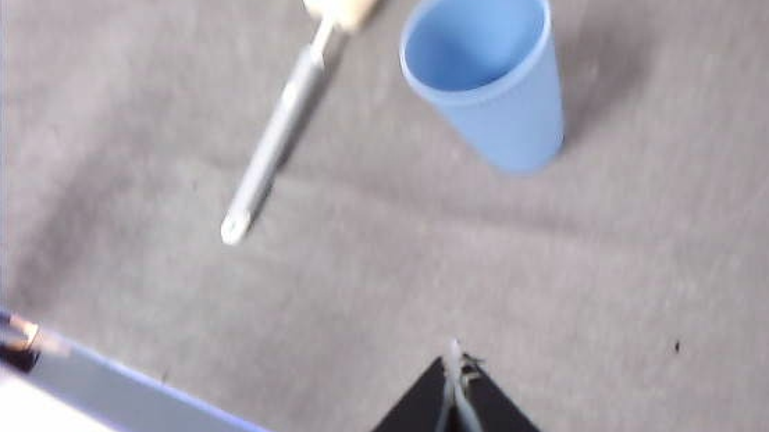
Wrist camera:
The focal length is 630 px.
If I crop a thin strip at a time from the left side, which of the cup or the grey handle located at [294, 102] stays in the picture longer?
Answer: the cup
Which way would you flick the grey handle, left or right from the camera's view, to shrink its gap to the cup?
Answer: right
